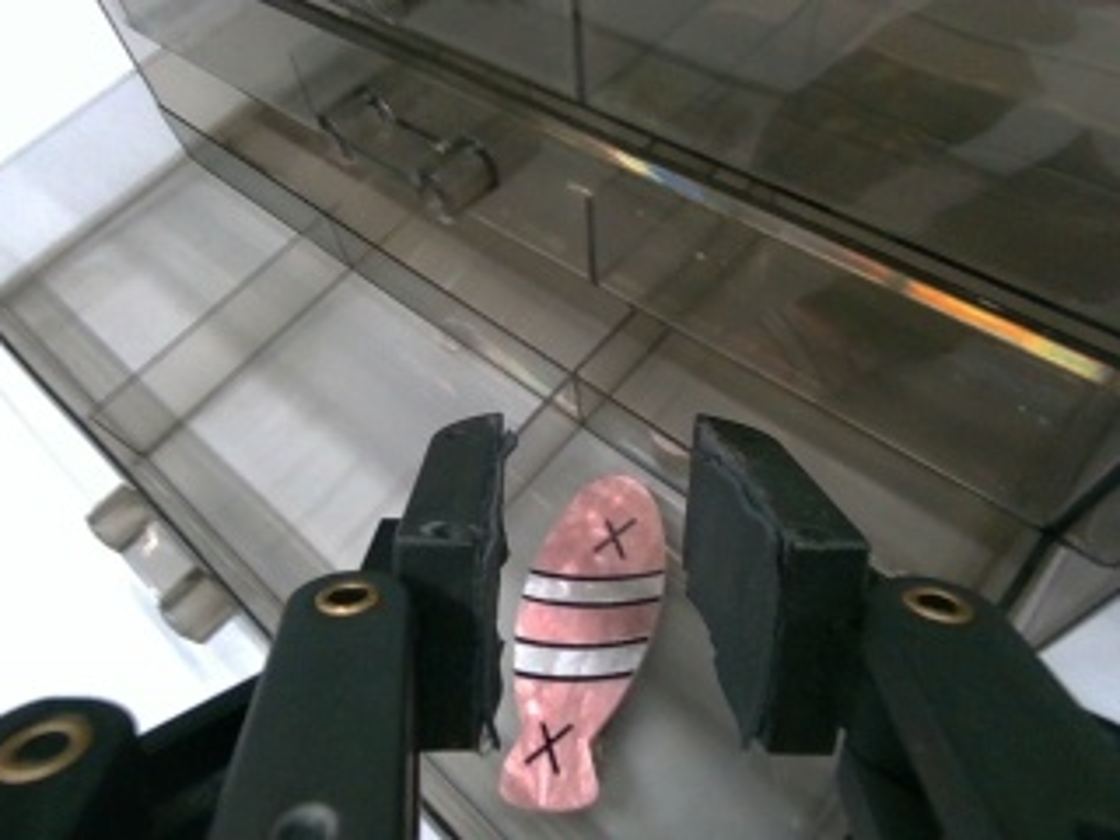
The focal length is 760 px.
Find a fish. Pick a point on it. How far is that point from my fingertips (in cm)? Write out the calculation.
Where the fingertips would meet: pixel (580, 464), depth ≈ 11.2 cm
Fish: pixel (596, 579), depth ≈ 13.0 cm
Ahead = object depth − fingertip depth = 13.0 − 11.2 = 1.8 cm
Right of the fingertips ≈ 0.4 cm
Down from the fingertips ≈ 2.1 cm
Total distance = √(ahead² + right² + down²) = √(1.8² + 0.4² + 2.1²) = 2.8 cm
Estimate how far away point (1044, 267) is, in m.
0.070
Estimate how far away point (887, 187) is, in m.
0.075
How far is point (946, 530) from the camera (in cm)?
13.2
